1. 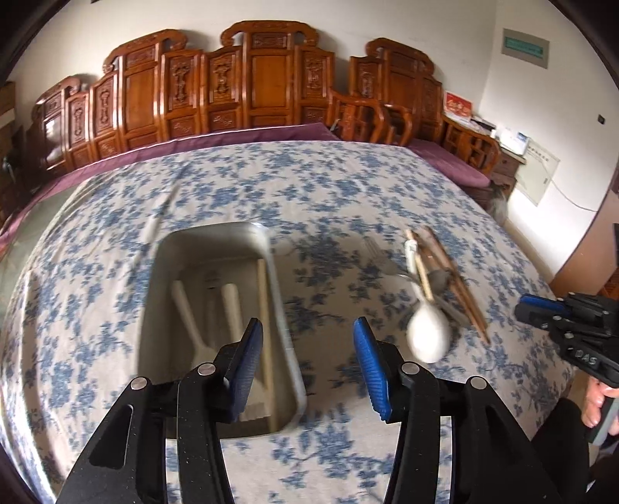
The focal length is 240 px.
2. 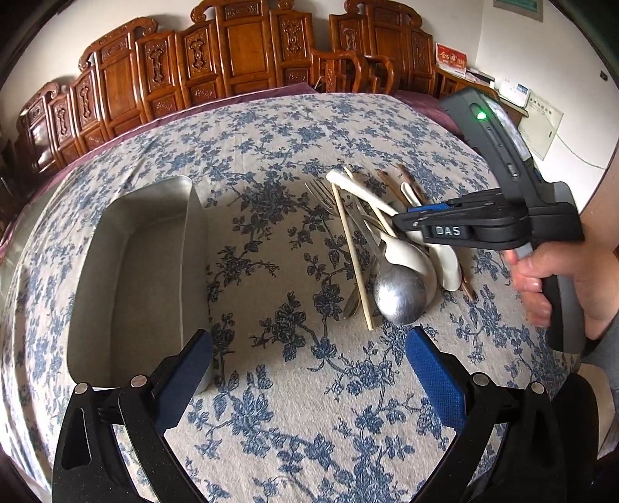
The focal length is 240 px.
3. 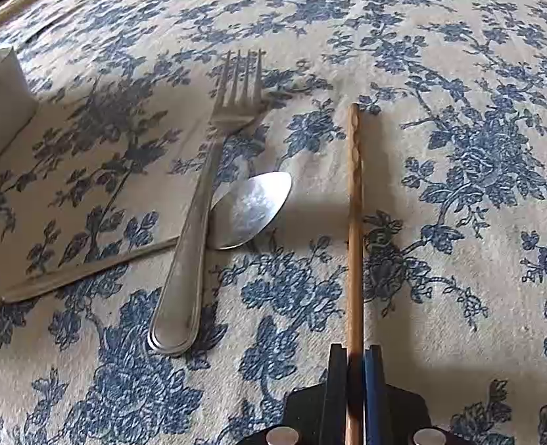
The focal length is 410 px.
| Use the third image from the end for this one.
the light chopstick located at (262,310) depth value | 23.7 centimeters |
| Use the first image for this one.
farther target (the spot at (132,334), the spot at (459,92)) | The spot at (459,92) |
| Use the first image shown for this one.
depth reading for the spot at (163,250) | 22.1 centimeters |
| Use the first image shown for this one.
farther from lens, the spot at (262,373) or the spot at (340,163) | The spot at (340,163) |
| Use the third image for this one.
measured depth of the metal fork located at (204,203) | 17.8 centimeters |
